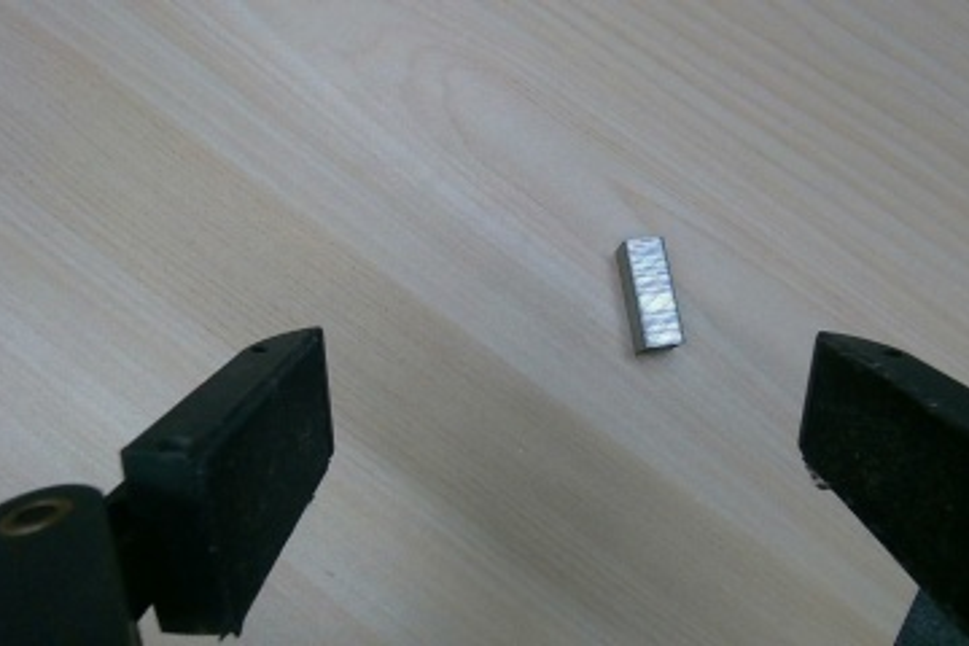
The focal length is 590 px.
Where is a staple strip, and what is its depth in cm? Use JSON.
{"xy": [650, 292], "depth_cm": 17.6}
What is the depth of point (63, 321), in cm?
16.7
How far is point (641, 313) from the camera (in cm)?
17.5
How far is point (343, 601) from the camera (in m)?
0.158
